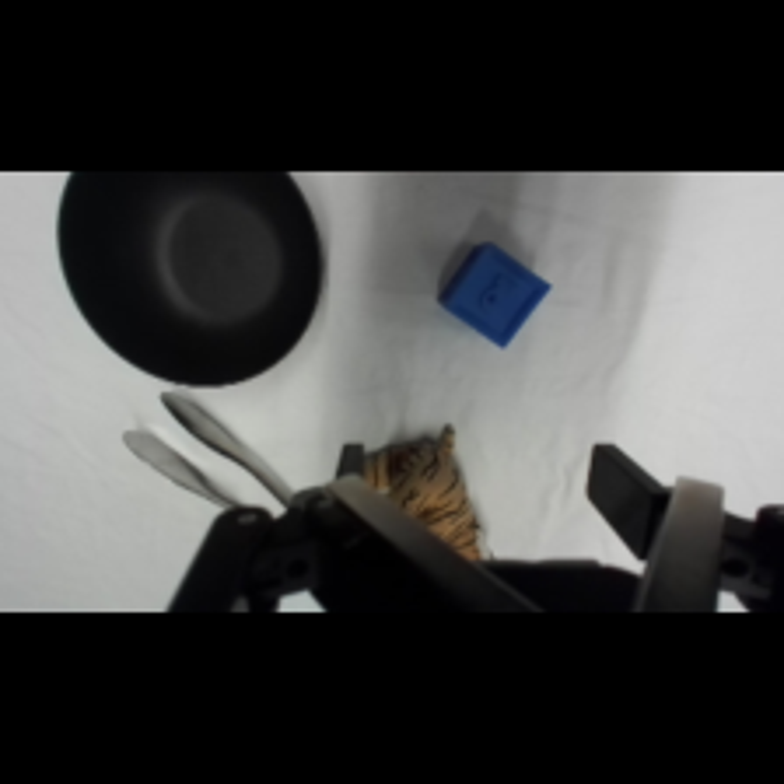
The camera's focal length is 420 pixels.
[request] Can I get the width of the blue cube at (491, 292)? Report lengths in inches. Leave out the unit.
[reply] 2.4
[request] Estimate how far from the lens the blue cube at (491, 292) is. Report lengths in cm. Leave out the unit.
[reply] 30.5
